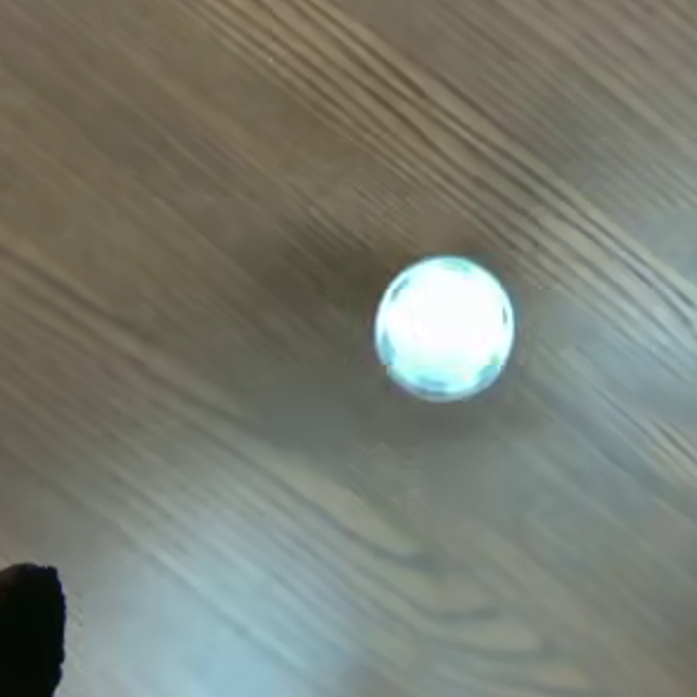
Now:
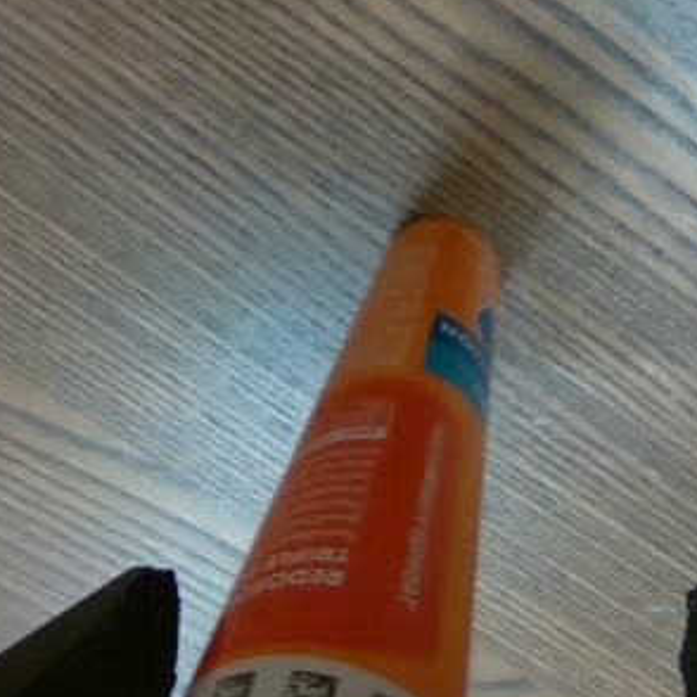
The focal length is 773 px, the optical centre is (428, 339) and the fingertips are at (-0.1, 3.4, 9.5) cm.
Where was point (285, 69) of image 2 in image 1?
[382, 185]
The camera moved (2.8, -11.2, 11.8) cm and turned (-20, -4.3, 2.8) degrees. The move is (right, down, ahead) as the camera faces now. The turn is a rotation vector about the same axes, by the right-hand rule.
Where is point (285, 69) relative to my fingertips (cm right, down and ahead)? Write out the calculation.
Same point in image 1: (382, 185)
Lens distortion: small
Corrected for the turn = (382, 185) rotated by (20, 4.3, -2.8) degrees = (422, -128)
Parallax in y = -128 − 69 = -197 px
Pixels from centre = -128 − 339 = -467 px
Depth = (focal length × move down − pixels from centre × move ahead) / parallax = (773 × (-11.2) − (-467) × 11.8) / (-197) = (-8657.6 − (-5510.6)) / (-197) = -3147 / (-197) = 16.0 cm
Right of the camera = (x − centre x) × depth / focal length = (285 − 428) × 16.0 / 773 = -3.0 cm
Down from the camera = (y − centre y) × depth / focal length = (69 − 339) × 16.0 / 773 = -5.6 cm
From the fingertips = (right, down, depth) − fingertips = (-3.0, -5.6, 16.0) − (-0.1, 3.4, 9.5) = (-2.9, -9.0, 6.5) cm
Between the fingers? no
